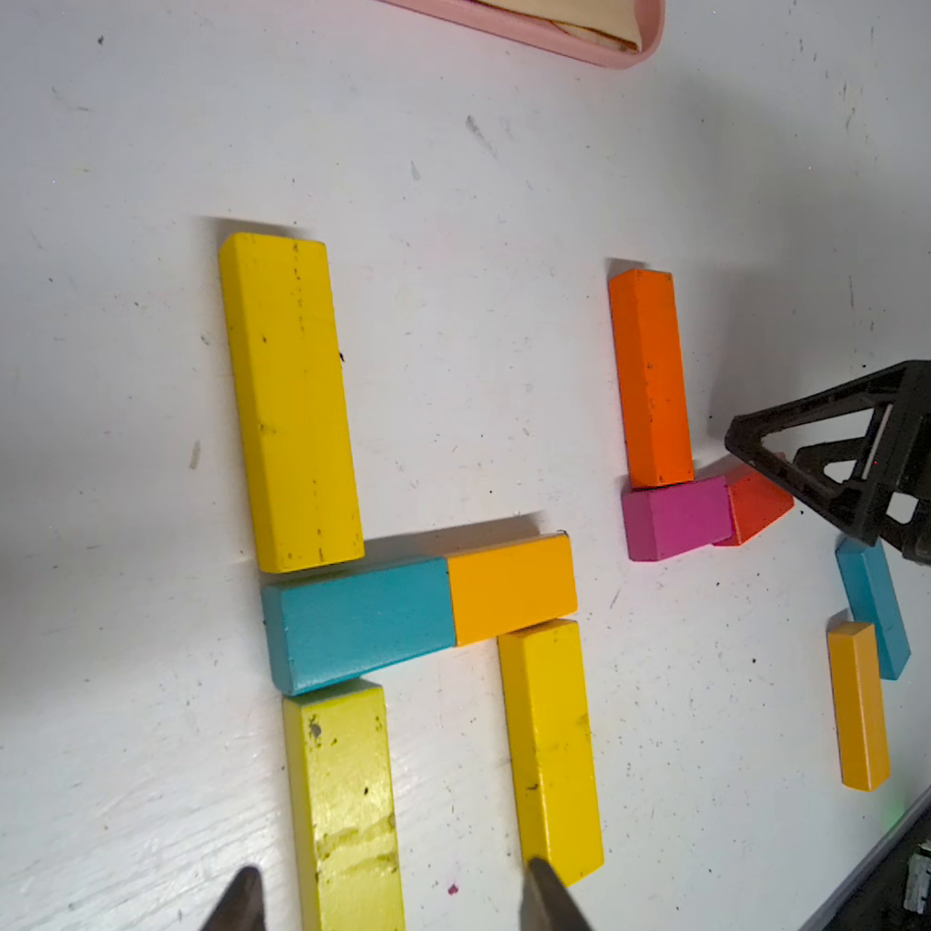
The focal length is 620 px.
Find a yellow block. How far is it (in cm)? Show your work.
Location: (272, 270)
Edges: (239, 406), (344, 392)
Size in pixels = √((344 - 239)² + (406 - 392)²) = 106 px
Real size ≈ 3.1 cm
Depth = focal length × real size / size in pixels = 620 × 3.1 / 106 = 18.1 cm
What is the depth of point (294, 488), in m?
0.178
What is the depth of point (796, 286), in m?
0.371
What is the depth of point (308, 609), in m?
0.179
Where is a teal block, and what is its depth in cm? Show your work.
Location: (351, 624)
Edges: (352, 572), (367, 672)
Size in pixels = √((367 - 352)² + (672 - 572)²) = 101 px
Real size ≈ 2.9 cm
Depth = focal length × real size / size in pixels = 620 × 2.9 / 101 = 17.8 cm
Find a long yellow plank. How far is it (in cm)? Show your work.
Location: (542, 654)
Edges: (511, 758), (592, 749)
Size in pixels = √((592 - 511)² + (758 - 749)²) = 81 px
Real size ≈ 3.2 cm
Depth = focal length × real size / size in pixels = 620 × 3.2 / 81 = 24.5 cm
